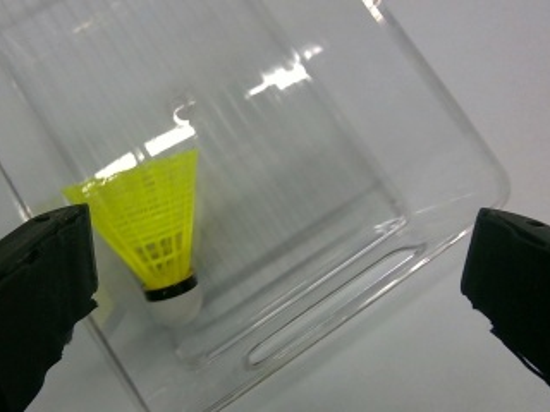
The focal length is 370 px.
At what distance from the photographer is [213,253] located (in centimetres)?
20.4

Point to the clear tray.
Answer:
(430, 155)

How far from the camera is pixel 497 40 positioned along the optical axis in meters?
0.24

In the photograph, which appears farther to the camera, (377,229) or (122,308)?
(377,229)

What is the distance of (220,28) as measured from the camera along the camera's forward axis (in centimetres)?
22.1

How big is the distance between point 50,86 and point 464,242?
25.6cm

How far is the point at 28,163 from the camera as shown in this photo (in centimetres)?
19.8

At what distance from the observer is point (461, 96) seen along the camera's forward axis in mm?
236

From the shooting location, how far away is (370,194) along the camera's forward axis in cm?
22.0

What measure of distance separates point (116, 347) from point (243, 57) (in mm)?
179

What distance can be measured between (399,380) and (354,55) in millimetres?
188

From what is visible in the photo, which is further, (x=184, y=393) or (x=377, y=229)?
(x=377, y=229)

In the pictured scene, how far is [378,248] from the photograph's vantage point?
8.50 inches

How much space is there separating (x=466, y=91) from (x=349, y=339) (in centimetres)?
16.4

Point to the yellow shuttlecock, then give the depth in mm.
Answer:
(153, 225), 181 mm

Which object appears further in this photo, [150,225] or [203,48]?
[203,48]

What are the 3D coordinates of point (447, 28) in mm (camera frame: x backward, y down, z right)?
(-241, -111, 107)

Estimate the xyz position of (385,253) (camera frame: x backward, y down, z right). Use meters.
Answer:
(-0.216, 0.027, 0.062)

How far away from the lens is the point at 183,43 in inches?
8.56
